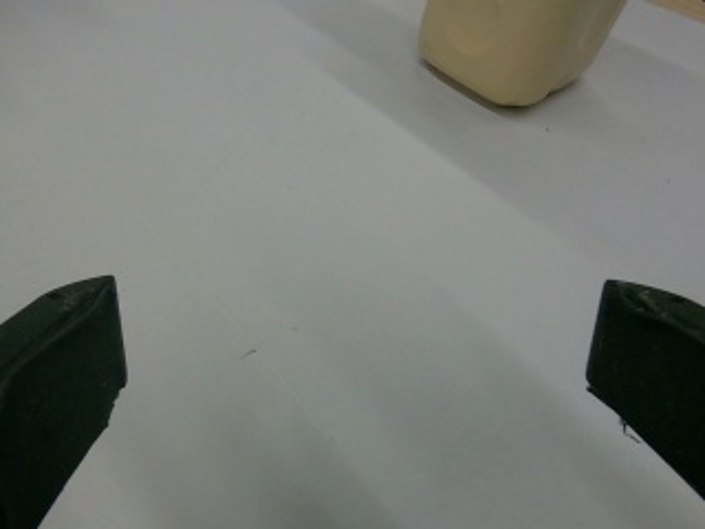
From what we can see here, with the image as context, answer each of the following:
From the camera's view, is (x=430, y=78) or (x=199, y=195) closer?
(x=199, y=195)

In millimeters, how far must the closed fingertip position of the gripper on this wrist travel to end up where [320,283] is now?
80

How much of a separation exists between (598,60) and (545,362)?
22.1 cm

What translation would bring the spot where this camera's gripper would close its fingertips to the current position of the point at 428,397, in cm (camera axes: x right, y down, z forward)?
(2.6, 4.0, 5.5)

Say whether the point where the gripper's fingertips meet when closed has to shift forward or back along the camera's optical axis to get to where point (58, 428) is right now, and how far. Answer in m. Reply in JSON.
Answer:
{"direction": "back", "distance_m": 0.050}

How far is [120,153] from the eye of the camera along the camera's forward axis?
0.738 ft

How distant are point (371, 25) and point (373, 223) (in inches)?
6.78

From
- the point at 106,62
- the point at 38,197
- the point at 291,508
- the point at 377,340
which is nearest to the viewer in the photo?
the point at 291,508

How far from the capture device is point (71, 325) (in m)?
0.067

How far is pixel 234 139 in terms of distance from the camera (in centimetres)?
23.8

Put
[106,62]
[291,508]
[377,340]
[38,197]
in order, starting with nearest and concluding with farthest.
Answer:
[291,508] → [377,340] → [38,197] → [106,62]

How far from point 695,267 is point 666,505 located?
0.106 metres

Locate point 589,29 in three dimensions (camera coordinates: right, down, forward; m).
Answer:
(0.116, -0.115, 0.243)

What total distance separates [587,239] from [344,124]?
0.420ft

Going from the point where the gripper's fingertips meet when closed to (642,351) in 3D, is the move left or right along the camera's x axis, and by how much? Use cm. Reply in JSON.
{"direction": "right", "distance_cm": 4.6}

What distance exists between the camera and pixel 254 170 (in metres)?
0.226

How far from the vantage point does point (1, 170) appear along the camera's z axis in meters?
0.211

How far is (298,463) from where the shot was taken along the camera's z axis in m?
0.151

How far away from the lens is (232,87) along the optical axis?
0.264 m

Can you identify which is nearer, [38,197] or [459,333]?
[459,333]

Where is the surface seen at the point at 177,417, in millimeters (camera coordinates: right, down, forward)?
(-58, 51, 155)

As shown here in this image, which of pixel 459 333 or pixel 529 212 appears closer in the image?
pixel 459 333

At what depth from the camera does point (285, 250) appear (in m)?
0.199

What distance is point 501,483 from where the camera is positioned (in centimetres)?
15.4

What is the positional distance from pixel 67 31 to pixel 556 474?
348 mm

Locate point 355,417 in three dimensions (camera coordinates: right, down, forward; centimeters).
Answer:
(0.1, 5.1, 16.1)

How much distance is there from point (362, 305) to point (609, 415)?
93 mm
